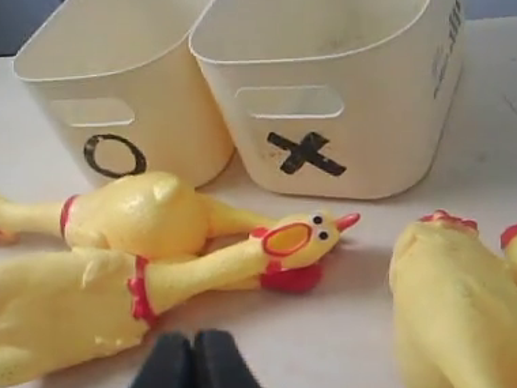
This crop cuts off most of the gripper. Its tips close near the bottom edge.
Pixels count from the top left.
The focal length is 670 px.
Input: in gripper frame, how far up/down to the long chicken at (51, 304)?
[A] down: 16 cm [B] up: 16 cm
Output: [A] down: 16 cm
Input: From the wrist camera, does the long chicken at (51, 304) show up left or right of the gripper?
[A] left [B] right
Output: [A] left
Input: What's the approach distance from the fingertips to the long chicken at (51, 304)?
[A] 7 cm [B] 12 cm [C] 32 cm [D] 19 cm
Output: [C] 32 cm
